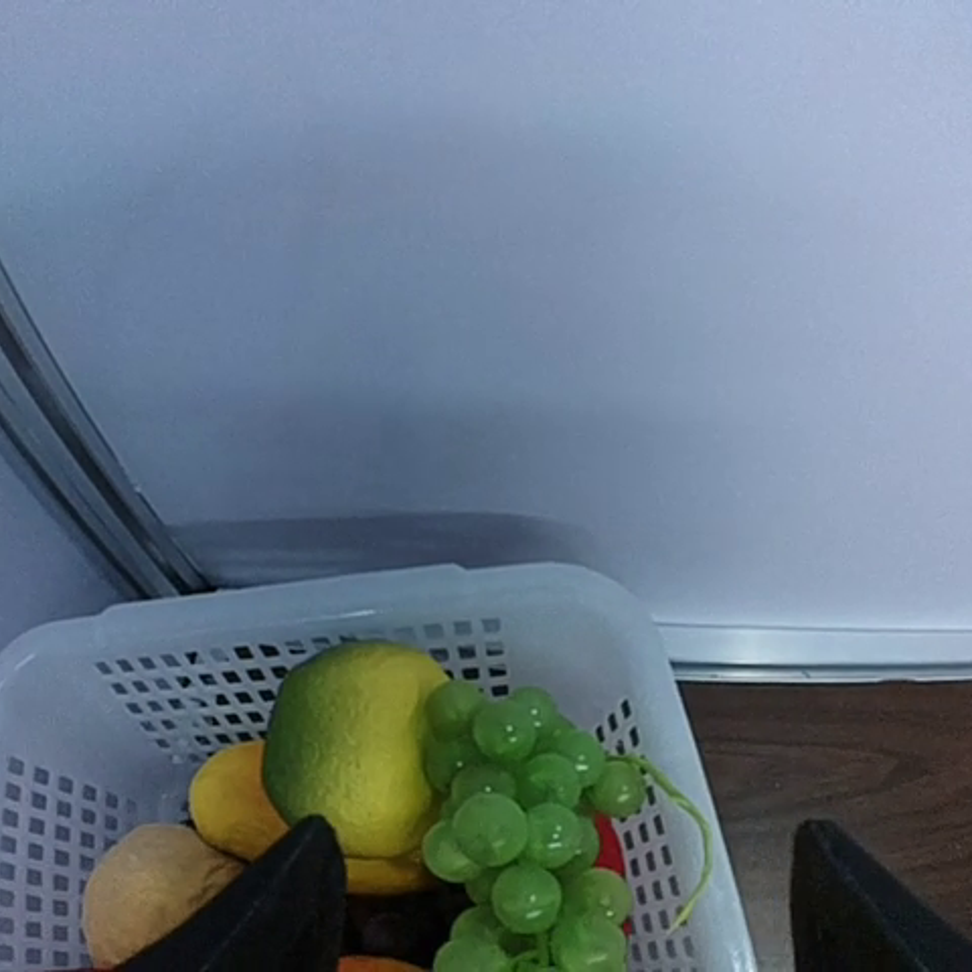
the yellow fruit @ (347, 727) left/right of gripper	Left.
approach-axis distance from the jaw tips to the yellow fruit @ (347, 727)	78 mm.
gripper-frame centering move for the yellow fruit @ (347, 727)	64 mm to the left; 48 mm down.
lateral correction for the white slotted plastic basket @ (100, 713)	Left.
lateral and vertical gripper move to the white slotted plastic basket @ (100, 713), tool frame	194 mm to the left; 87 mm down.
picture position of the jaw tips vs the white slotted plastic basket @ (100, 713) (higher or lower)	Lower.
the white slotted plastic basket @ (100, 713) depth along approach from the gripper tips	110 mm.
